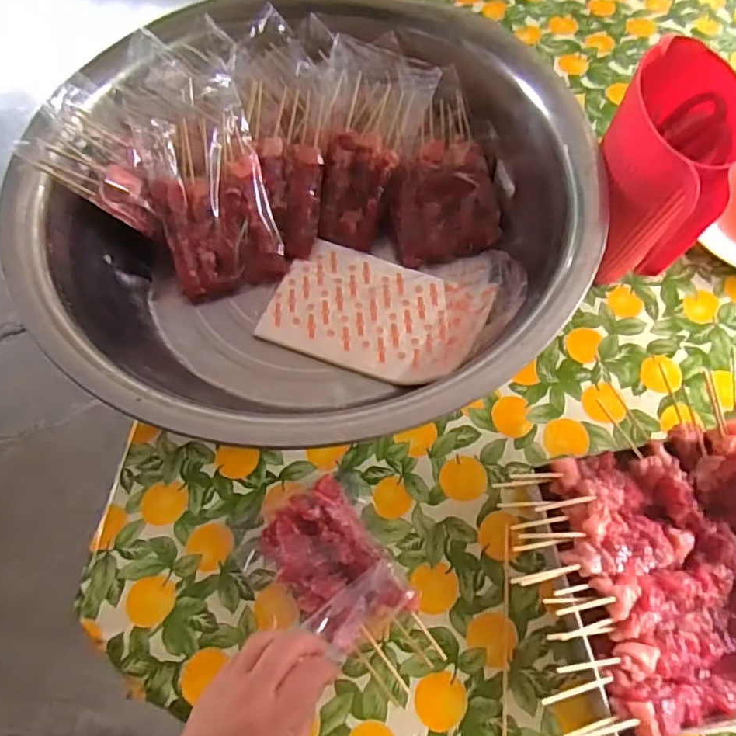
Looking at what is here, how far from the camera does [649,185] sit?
54.3 cm

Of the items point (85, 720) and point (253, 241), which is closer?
point (253, 241)

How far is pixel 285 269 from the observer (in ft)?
2.318

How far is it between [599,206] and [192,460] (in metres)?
0.491

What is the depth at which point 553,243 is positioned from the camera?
1.954 feet

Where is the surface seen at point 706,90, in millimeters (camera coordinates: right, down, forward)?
(334, -274, 569)

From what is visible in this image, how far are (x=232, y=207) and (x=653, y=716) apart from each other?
25.10 inches

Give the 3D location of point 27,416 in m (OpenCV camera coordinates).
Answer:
(-0.798, 0.113, 1.353)

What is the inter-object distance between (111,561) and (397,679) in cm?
29.7

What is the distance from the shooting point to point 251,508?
0.591 metres

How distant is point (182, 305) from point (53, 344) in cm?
21.0

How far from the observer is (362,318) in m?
0.676

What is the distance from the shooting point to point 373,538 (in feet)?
1.861

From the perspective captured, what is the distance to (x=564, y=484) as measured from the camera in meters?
0.545

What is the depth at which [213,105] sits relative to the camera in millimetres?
686

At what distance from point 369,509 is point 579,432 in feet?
0.793

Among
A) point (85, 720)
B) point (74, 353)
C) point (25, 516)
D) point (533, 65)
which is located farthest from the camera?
point (25, 516)

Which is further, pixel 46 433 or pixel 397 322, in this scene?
pixel 46 433

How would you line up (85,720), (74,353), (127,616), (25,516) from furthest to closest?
(25,516), (85,720), (127,616), (74,353)

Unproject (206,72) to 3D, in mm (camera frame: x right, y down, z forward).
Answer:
(-202, -369, 716)

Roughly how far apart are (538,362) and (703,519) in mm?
223

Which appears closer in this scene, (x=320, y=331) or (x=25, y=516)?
(x=320, y=331)

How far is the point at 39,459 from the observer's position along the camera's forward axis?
1.373 m
